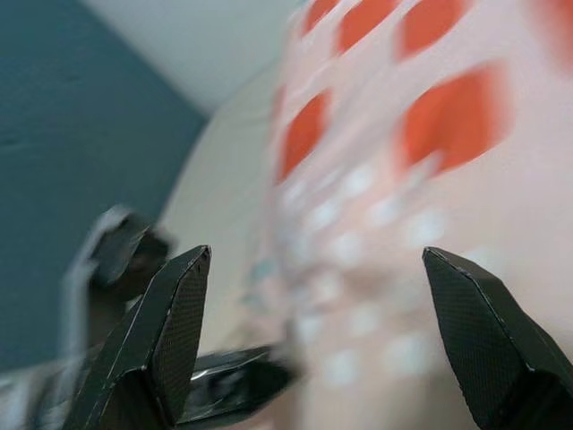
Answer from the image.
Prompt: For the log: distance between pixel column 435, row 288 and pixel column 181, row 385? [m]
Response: 0.073 metres

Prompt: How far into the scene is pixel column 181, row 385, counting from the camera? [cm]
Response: 8.0 centimetres

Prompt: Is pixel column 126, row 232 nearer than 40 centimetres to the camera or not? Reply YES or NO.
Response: YES

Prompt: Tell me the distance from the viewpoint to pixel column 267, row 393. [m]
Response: 0.146 metres

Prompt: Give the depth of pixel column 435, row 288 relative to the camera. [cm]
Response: 10.5 centimetres

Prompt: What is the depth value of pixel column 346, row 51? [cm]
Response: 24.4 centimetres

